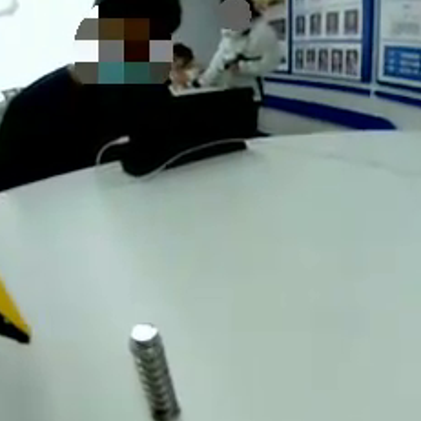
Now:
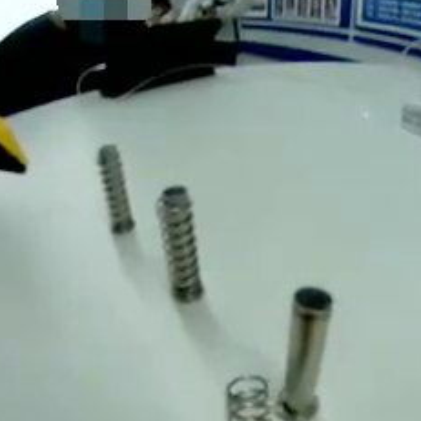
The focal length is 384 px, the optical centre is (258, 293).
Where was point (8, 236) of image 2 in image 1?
[21, 394]
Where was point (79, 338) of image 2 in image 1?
out of view
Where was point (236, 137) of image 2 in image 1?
[284, 256]
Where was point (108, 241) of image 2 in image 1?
out of view
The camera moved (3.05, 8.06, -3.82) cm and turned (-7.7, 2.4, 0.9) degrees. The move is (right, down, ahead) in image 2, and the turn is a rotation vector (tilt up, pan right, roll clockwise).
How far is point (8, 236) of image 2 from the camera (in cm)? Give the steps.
Same point in image 1: (21, 394)
Lens distortion: too large to triangulate
Depth ≈ 23.8 cm
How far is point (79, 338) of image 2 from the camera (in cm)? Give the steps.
Same point in image 1: out of view, so can't triangulate
Depth ≈ 16.8 cm
